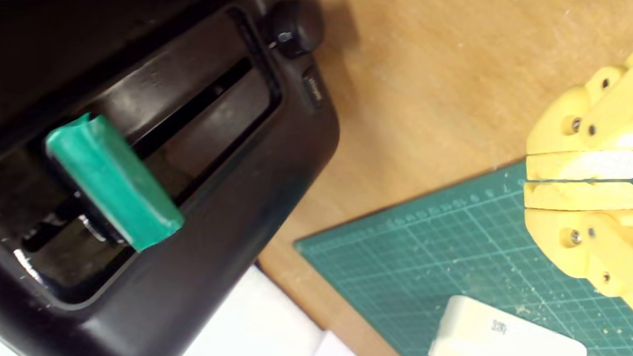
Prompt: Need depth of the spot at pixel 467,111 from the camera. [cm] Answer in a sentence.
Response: From the viewpoint of this photo, the spot at pixel 467,111 is 33 cm away.

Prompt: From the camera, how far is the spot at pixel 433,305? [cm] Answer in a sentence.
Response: From where the picture was taken, the spot at pixel 433,305 is about 51 cm away.

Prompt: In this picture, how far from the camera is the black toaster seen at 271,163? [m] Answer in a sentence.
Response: The estimated depth of the black toaster seen at 271,163 from the camera is 0.28 m.

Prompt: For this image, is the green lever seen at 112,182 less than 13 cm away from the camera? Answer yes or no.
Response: no

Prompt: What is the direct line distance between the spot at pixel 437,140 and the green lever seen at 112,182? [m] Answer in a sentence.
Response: In the real scene, the spot at pixel 437,140 and the green lever seen at 112,182 are separated by 0.27 m, point to point.

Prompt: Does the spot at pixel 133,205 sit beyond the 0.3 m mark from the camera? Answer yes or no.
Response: no

